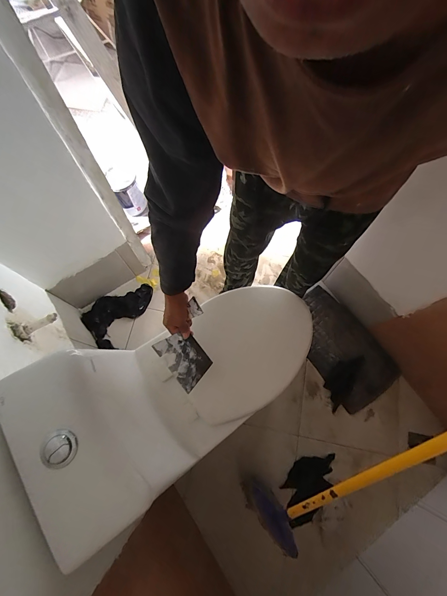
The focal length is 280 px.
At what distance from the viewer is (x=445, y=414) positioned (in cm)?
115.7

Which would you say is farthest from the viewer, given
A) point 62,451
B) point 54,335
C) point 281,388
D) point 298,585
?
point 298,585

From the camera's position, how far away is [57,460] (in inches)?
17.38

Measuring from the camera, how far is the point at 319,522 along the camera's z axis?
3.666 feet

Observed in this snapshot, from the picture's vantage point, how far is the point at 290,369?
859 millimetres

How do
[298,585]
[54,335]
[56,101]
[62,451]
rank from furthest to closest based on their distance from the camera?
[298,585] > [54,335] > [56,101] > [62,451]

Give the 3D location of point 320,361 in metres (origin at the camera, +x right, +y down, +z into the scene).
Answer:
(0.449, 0.295, 1.305)

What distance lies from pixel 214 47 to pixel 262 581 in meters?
1.550

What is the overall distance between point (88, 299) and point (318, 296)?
1126 mm

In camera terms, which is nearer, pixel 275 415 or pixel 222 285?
pixel 275 415

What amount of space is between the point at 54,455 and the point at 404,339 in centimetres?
121.3

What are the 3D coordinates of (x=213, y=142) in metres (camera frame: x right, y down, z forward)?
(-0.011, -0.169, 0.305)

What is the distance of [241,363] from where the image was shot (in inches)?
33.53

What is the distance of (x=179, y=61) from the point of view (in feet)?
0.746

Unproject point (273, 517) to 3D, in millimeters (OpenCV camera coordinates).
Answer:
(138, 605, 776)

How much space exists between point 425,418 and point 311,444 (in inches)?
20.04

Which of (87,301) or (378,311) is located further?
(87,301)

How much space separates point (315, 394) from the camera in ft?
4.132

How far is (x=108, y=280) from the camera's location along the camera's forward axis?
1.350 meters

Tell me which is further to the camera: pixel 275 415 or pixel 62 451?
pixel 275 415

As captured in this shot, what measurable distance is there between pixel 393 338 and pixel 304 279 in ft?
1.829

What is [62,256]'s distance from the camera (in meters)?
1.154

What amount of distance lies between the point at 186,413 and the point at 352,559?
3.051 feet
